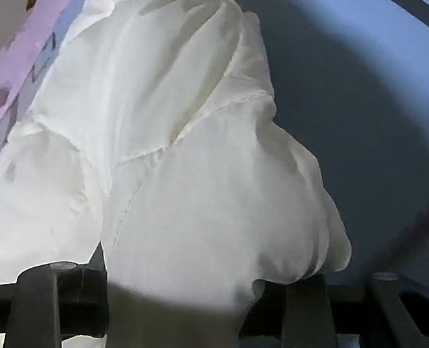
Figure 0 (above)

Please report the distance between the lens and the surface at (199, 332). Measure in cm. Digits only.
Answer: 10.0
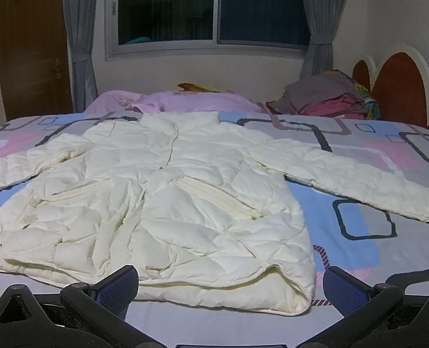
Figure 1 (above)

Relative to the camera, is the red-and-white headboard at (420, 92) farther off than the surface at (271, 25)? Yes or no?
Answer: no
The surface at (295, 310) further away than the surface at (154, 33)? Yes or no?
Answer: no
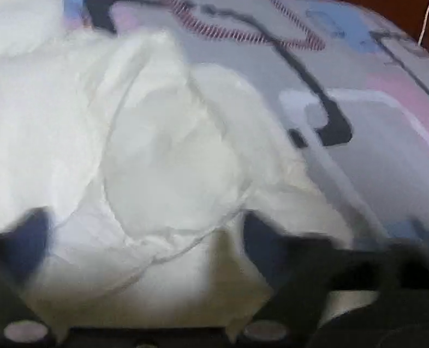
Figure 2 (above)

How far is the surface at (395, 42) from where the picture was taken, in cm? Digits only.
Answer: 76.4
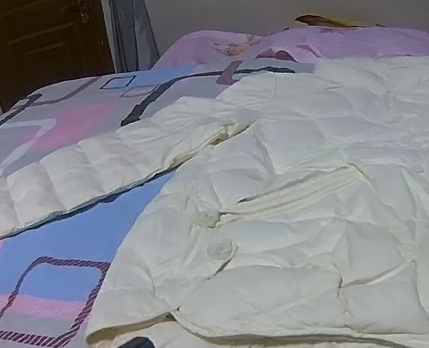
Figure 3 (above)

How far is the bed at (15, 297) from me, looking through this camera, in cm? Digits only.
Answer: 38.6
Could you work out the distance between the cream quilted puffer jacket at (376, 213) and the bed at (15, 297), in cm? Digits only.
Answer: 33.6
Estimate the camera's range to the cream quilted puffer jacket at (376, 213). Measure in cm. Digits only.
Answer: 34.6
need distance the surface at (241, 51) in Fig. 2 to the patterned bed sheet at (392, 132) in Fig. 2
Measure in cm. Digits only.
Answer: 20.5
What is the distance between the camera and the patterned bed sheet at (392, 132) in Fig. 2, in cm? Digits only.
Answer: 45.5
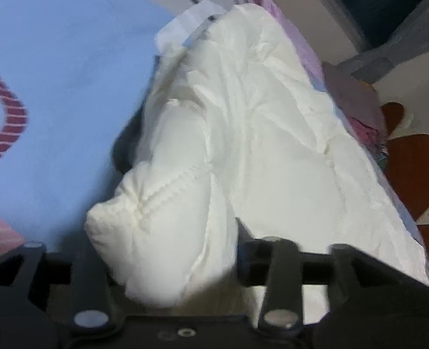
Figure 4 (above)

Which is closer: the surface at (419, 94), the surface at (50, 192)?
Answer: surface at (50, 192)
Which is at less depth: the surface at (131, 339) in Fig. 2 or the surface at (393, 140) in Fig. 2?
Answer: surface at (131, 339) in Fig. 2
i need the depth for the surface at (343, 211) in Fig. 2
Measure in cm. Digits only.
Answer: 31.6
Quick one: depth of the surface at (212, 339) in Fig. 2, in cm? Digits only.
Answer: 6.6
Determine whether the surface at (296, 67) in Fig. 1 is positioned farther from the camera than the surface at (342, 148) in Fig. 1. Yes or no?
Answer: yes
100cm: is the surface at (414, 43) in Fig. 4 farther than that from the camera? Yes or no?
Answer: yes
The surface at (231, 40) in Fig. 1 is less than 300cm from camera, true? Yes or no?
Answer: yes
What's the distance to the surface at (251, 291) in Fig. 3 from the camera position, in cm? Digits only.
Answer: 29.8
